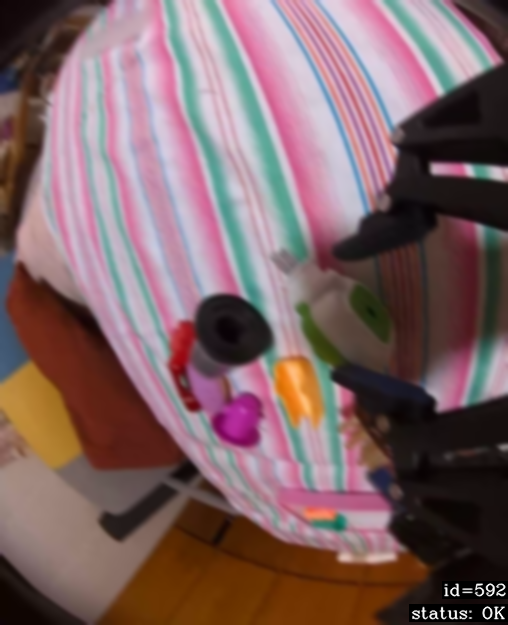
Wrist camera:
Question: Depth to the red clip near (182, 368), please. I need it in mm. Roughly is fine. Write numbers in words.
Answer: Two hundred thirty-five millimetres

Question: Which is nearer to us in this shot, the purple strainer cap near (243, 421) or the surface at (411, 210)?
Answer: The surface at (411, 210)

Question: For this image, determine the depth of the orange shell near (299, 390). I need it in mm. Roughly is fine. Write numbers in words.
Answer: One hundred eighty-two millimetres

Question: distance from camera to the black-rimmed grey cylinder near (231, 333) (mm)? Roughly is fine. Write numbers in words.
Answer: One hundred seventy-two millimetres

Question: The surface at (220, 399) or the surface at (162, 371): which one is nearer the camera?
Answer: The surface at (220, 399)

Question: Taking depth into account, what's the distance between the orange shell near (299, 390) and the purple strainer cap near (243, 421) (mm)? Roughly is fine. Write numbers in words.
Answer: Seventy-six millimetres

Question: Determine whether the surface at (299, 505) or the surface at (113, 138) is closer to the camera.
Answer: The surface at (113, 138)

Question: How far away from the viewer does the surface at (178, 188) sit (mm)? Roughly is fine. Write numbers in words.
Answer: One hundred sixty-eight millimetres

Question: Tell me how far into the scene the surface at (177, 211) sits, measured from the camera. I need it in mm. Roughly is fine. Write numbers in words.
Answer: One hundred seventy-nine millimetres

